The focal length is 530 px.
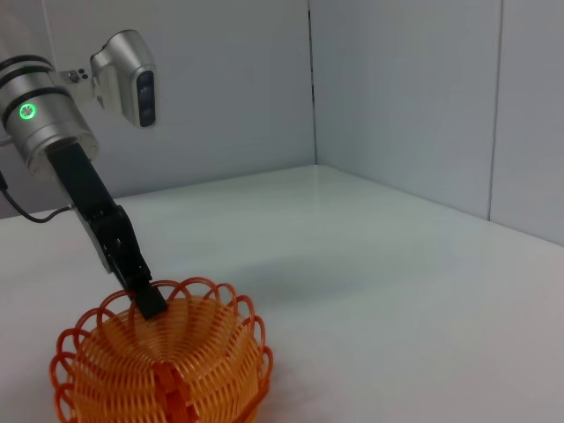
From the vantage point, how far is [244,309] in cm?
44.5

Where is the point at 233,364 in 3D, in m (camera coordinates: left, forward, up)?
(0.033, 0.331, -0.093)

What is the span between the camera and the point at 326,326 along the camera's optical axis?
0.41 m

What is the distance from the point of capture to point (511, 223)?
1.892 ft

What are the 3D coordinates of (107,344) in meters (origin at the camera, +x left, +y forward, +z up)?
(0.122, 0.364, -0.089)

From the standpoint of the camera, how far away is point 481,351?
1.214ft

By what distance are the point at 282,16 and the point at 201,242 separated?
0.42m

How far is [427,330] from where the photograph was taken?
0.40 metres

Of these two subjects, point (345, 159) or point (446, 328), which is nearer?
point (446, 328)

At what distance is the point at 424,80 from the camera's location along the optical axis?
649 mm

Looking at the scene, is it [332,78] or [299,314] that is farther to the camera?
[332,78]

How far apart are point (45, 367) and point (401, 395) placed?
0.25m

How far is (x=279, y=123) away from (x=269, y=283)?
44.9 cm

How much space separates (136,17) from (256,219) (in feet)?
1.13

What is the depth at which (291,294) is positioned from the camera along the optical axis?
467 millimetres

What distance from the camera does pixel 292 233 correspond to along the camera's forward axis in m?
0.61

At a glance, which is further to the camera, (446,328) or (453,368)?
(446,328)

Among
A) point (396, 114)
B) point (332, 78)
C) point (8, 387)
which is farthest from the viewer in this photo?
point (332, 78)

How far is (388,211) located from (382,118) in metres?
0.14

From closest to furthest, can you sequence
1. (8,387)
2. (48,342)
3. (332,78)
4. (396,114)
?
(8,387) → (48,342) → (396,114) → (332,78)

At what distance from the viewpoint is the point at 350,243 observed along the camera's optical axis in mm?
570

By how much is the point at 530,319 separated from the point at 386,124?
38.9 centimetres

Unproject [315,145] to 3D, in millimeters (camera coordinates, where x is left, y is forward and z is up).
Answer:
(-49, 923, 117)
